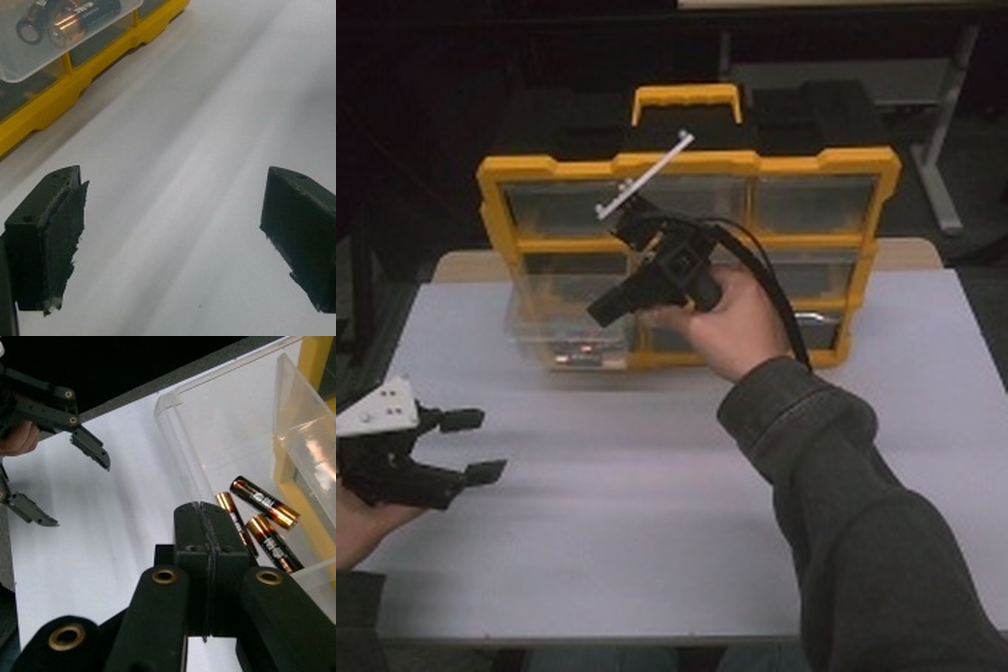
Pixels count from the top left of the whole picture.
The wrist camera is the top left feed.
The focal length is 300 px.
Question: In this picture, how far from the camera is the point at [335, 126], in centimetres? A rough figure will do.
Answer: 31

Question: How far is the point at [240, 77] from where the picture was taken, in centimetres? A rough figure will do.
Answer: 36

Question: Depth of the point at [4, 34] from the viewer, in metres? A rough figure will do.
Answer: 0.13

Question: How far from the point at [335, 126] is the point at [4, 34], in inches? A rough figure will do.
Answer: 12

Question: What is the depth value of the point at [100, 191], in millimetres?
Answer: 249

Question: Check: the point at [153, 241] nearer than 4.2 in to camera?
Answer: No.

